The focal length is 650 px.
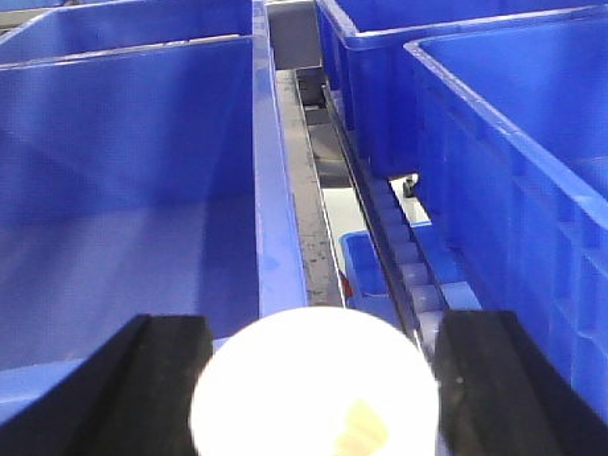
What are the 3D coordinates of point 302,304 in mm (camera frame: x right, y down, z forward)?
(-1, 30, 260)

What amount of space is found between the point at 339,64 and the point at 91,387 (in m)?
0.739

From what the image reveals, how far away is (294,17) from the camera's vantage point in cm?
111.8

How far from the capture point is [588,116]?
0.698 m

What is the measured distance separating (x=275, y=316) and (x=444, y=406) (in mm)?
29

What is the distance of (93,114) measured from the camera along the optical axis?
63.7cm

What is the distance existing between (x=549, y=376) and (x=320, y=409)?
0.033 metres

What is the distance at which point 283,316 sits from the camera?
10.6cm

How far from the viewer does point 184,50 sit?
617 millimetres

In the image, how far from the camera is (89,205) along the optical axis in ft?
2.236

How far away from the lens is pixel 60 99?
628 mm

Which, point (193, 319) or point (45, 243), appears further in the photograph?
point (45, 243)

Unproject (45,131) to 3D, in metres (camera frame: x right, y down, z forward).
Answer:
(-0.252, -0.095, 0.641)

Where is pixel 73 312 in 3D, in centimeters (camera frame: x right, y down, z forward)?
(-18.9, 6.9, 55.2)

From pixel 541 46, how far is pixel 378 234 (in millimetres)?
253

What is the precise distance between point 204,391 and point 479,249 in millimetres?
446

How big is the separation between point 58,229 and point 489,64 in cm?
46.6

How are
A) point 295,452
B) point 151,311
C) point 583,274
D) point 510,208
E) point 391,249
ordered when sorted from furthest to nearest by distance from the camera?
1. point 391,249
2. point 151,311
3. point 510,208
4. point 583,274
5. point 295,452

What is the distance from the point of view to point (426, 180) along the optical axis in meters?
0.638

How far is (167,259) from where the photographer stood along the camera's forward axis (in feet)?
1.970

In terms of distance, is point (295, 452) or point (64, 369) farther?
point (64, 369)

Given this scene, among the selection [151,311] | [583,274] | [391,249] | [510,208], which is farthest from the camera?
[391,249]

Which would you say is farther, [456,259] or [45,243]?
[45,243]
